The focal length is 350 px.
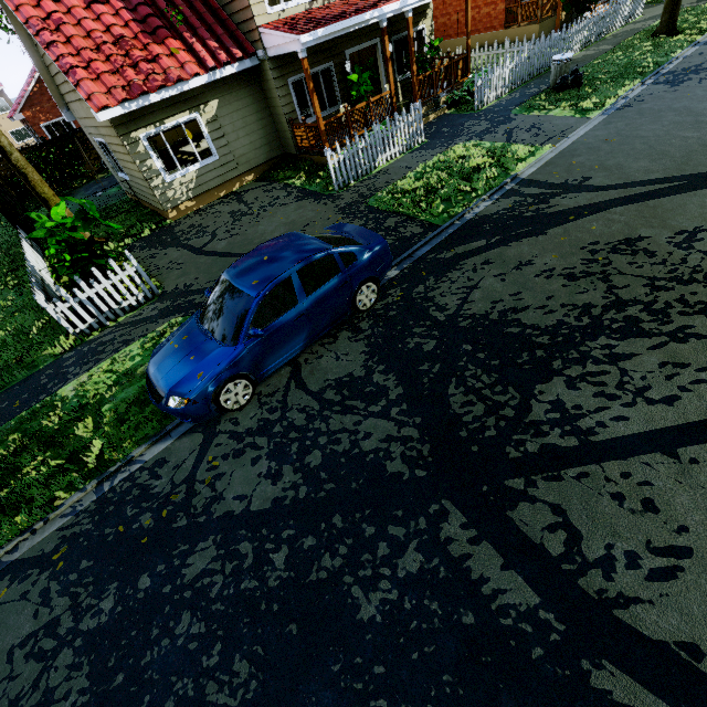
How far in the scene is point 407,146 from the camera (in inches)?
460

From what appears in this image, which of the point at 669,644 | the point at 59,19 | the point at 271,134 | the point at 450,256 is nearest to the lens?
the point at 669,644

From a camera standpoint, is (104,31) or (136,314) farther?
(104,31)

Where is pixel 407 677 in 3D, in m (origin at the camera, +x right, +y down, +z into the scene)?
(0.44, 2.68, 2.92)

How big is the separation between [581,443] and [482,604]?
2.01m

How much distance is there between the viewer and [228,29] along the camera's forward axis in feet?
36.3

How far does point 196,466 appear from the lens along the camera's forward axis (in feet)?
16.1

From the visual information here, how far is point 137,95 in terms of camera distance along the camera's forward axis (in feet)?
32.1

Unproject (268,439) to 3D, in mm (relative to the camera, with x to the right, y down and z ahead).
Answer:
(-1186, 1201, 4961)

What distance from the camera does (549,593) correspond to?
308cm

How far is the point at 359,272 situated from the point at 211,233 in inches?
260

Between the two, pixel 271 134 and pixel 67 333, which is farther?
pixel 271 134

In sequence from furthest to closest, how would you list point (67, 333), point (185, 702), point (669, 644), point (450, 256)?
point (67, 333) → point (450, 256) → point (185, 702) → point (669, 644)

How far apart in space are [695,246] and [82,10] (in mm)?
15741

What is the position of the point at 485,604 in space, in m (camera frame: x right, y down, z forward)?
(1.17, 2.23, 3.13)

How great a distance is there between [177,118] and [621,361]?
13.3 meters

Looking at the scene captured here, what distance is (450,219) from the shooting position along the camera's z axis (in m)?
8.17

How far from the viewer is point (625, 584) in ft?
9.86

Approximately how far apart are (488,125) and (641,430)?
37.8 ft

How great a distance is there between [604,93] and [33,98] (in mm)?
34642

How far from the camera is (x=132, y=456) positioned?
5.29 m

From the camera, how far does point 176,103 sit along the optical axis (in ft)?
35.6

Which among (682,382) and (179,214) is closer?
(682,382)
